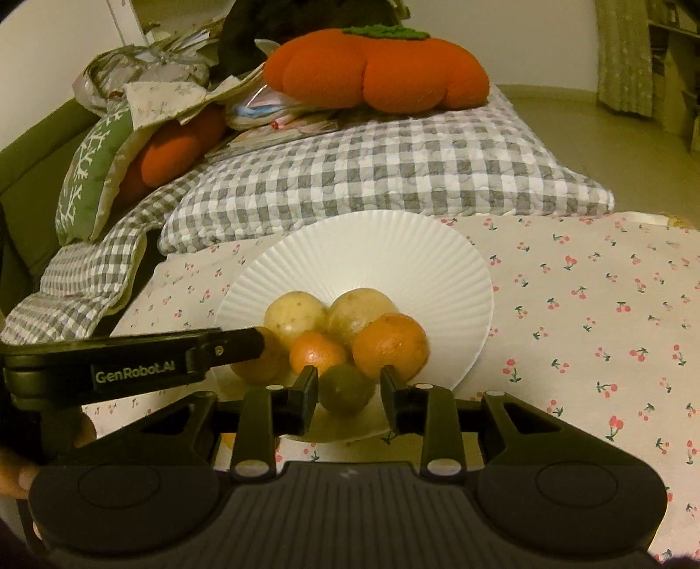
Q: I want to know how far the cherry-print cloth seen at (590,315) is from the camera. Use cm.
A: 20.4
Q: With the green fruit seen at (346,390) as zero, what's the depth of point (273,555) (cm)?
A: -13.5
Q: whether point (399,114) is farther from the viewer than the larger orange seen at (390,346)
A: Yes
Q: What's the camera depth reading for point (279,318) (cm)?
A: 22.5
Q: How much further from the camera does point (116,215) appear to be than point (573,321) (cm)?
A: 29.1
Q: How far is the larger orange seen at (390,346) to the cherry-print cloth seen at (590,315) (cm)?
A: 17.2
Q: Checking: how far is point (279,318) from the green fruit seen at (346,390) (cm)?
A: 8.1
